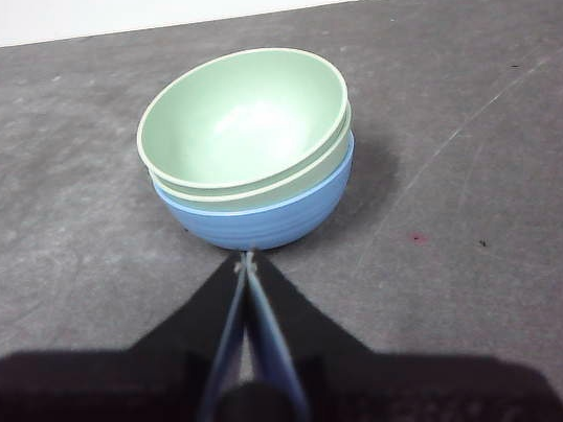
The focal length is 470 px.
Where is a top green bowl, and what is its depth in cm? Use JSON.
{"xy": [242, 121], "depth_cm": 37.0}
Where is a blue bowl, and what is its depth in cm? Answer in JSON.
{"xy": [272, 226], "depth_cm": 27.4}
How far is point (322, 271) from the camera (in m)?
0.291
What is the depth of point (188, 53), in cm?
68.4
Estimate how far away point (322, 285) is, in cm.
28.1
